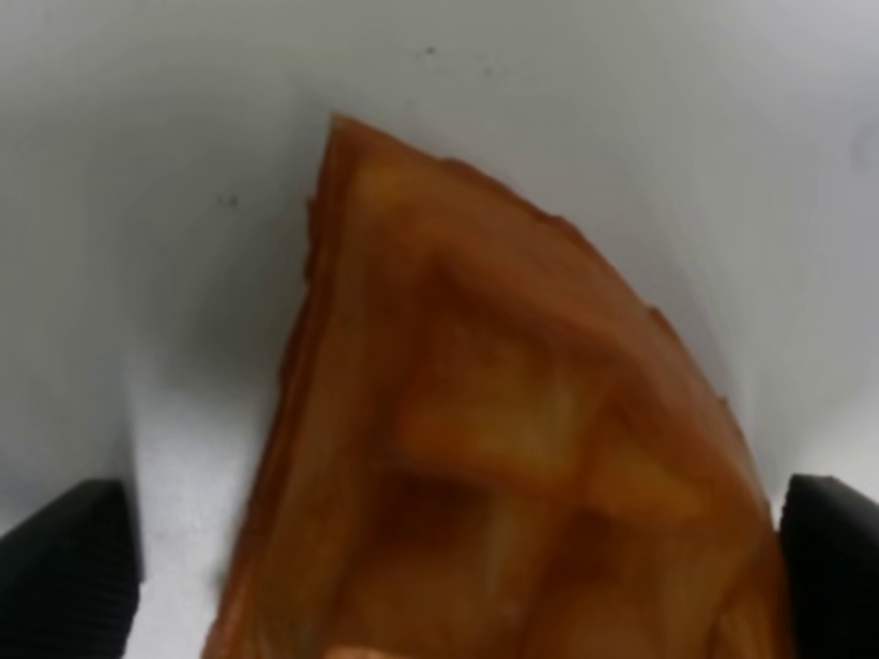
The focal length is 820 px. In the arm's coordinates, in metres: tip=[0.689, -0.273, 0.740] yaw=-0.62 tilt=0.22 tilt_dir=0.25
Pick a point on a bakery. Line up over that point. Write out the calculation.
Bakery: at (508, 455)
Going straight down, the gripper lands at: (468, 547)
Offset right in the image ≈ 0.001 m
Offset up in the image ≈ 0.021 m
Image right, in the arm's axes = (cos(yaw), sin(yaw)) = (cos(-0.62), sin(-0.62)) = (0.814, -0.581)
Image up, in the arm's axes = (-sin(yaw), cos(yaw)) = (0.581, 0.814)
Move = offset right × image right + offset up × image up = 0.001 × (0.814, -0.581) + 0.021 × (0.581, 0.814) = (0.013, 0.017) m
Target = tip + move = (0.689, -0.273) + (0.013, 0.017) = (0.702, -0.256) m
Length of the move = √(0.013² + 0.017²) = 0.021 m
Lined up to begin with (within 0.02 m)? 0.021 ≥ 0.02, so no
